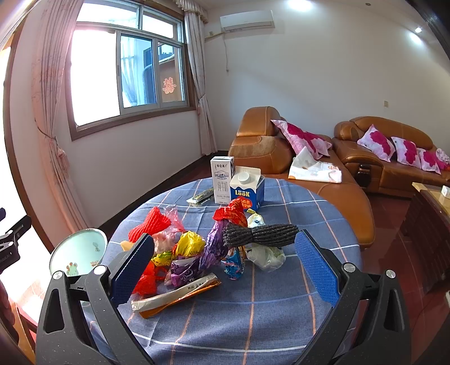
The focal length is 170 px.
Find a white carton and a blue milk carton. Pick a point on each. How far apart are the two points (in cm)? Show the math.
White carton: at (222, 166), depth ≈ 44.5 cm
Blue milk carton: at (247, 181), depth ≈ 41.8 cm
Offset across the image ≈ 7.2 cm
Depth offset = 44.5 − 41.8 = 2.7 cm
Distance = √(offset across the image² + depth offset²) = √(7.2² + 2.7²) = 7.7 cm
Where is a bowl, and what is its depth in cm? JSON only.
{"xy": [80, 252], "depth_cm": 39.1}
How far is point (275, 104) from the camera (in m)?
2.30
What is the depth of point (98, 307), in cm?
3.9
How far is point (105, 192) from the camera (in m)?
1.27
